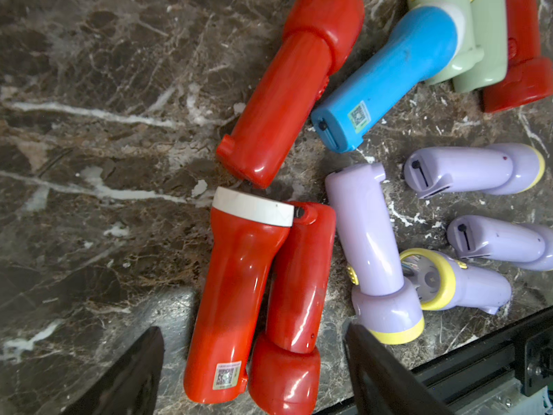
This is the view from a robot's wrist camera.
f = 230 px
so is the red flashlight at pixel [324, 23] left of the tool tip or what no
Determine the left-right offset of the marble from the fingertips. In cm, please. No need to be exact. Write numbers in words. left: nine centimetres
Is the red flashlight at pixel [324, 23] still farther away than 6 centimetres along the line the tool tip is pointing? yes
Compute the up-down displacement of the marble from the gripper's pointing axis in the gripper frame. In cm, please. No need to be exact. Write numbers in words. up: eight centimetres
